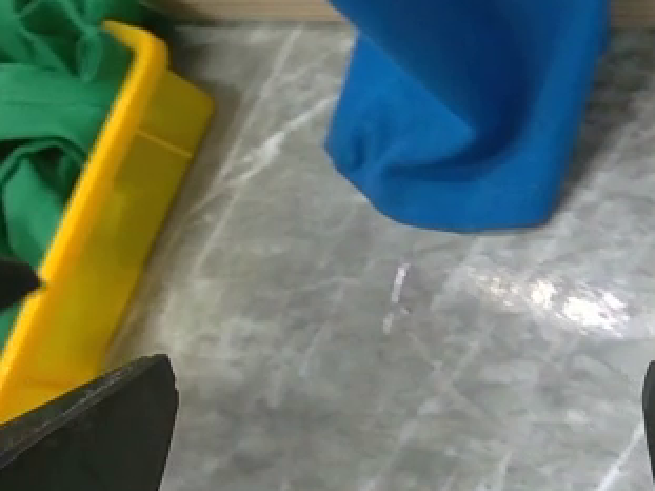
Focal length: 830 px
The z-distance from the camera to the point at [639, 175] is 313 millimeters.
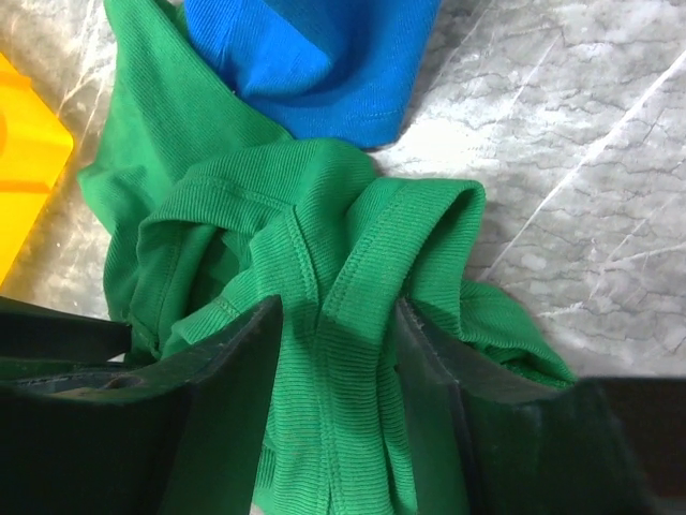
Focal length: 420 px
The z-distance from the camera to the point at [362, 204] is 175 millimeters.
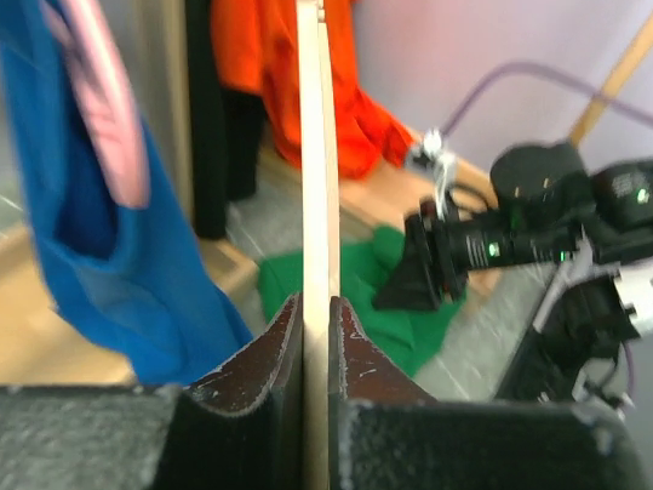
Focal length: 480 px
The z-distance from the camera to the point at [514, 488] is 31 millimeters.
